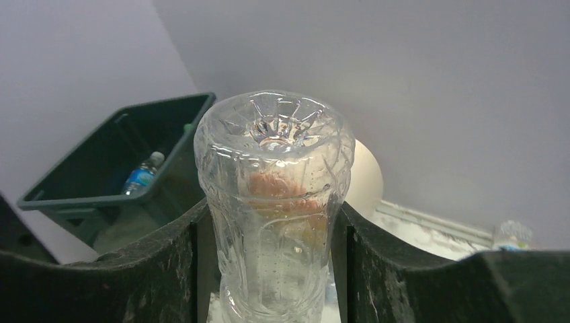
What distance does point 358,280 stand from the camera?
8.4cm

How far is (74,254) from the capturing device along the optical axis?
740 millimetres

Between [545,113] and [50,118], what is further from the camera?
[50,118]

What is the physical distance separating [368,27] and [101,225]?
21.82 inches

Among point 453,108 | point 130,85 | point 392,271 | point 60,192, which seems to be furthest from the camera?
point 130,85

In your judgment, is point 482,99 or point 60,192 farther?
point 60,192

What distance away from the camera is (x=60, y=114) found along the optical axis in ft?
2.173

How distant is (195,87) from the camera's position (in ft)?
3.022

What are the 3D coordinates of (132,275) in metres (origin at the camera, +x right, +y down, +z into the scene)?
(-0.031, 0.023, 0.058)

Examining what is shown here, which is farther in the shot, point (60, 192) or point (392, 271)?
point (60, 192)

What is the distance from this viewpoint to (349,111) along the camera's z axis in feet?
2.035

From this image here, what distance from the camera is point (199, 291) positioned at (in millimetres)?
102

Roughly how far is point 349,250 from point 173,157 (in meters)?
0.426

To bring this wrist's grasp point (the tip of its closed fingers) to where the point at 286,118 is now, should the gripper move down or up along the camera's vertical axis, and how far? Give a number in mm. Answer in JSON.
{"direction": "up", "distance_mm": 41}

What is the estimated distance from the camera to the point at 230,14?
2.115 feet

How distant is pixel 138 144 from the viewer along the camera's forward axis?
732 millimetres

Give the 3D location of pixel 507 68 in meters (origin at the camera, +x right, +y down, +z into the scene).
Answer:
(0.312, -0.135, 0.408)

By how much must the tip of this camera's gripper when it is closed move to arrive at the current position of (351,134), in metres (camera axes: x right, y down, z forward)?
(0.150, -0.083, 0.494)

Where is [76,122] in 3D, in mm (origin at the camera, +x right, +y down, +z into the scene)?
(-504, -99, 688)

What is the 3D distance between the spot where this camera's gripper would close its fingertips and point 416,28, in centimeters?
42.2

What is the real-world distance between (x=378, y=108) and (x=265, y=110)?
0.471 m

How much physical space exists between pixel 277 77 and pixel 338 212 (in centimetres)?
60.7

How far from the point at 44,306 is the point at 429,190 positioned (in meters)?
0.682

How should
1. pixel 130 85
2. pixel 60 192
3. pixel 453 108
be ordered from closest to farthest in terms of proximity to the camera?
pixel 453 108, pixel 60 192, pixel 130 85

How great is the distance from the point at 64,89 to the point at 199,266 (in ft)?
2.500

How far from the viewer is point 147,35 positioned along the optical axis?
0.777 metres

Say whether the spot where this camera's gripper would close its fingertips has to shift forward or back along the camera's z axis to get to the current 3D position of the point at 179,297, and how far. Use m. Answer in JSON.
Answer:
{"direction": "back", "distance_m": 0.066}
